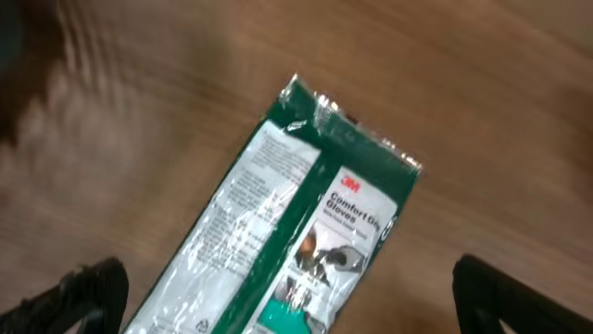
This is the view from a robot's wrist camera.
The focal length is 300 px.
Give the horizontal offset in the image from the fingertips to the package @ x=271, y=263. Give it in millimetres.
left: 19 millimeters

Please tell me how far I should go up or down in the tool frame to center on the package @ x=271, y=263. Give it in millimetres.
down: 91 millimeters

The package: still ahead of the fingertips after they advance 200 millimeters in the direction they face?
no

